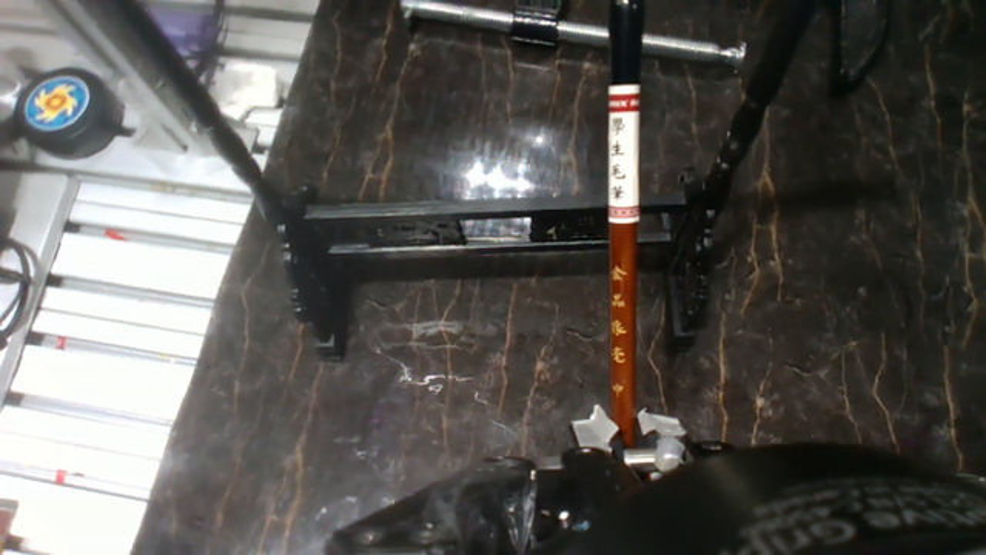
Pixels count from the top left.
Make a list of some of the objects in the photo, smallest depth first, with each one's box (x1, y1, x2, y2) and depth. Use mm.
1. metal rod: [305, 194, 687, 224]; 389 mm
2. metal rod: [330, 233, 672, 259]; 435 mm
3. black stand: [100, 0, 815, 359]; 435 mm
4. metal rod: [6, 392, 173, 433]; 487 mm
5. black round object: [15, 68, 123, 159]; 548 mm

